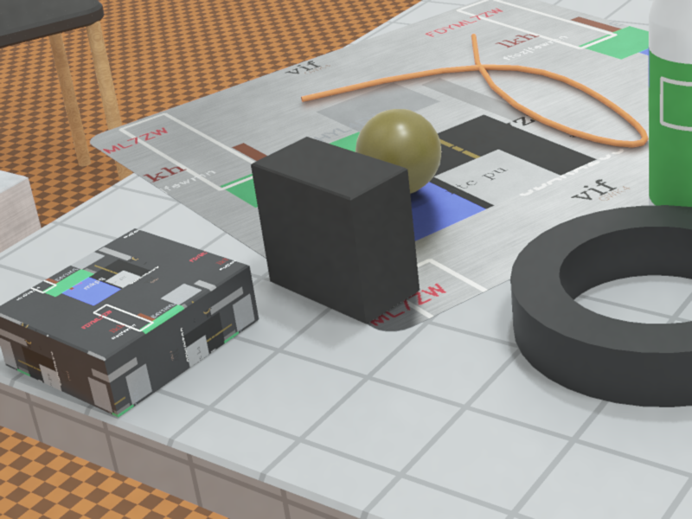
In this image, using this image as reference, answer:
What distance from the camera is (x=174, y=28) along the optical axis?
3690mm

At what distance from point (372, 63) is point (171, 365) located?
13.69 inches

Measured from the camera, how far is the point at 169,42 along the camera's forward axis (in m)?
3.582

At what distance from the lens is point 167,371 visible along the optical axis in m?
0.521

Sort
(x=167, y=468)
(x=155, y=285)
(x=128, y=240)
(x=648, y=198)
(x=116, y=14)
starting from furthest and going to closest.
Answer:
(x=116, y=14)
(x=648, y=198)
(x=128, y=240)
(x=155, y=285)
(x=167, y=468)

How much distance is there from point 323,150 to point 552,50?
0.288 metres

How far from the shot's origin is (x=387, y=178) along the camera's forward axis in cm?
52.9

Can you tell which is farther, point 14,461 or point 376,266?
point 14,461

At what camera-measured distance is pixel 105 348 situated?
0.499m

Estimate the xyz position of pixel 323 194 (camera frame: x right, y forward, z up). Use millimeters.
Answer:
(-9, 528, 27)

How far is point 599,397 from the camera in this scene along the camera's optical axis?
481 millimetres

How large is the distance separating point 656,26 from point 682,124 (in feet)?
0.142

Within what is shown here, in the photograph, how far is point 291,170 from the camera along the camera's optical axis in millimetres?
545

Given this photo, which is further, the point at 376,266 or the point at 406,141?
the point at 406,141

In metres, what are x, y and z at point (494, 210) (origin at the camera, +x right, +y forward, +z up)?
(0.072, 0.622, 0.024)

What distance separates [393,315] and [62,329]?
0.452 feet

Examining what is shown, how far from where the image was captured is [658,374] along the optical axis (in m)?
0.466
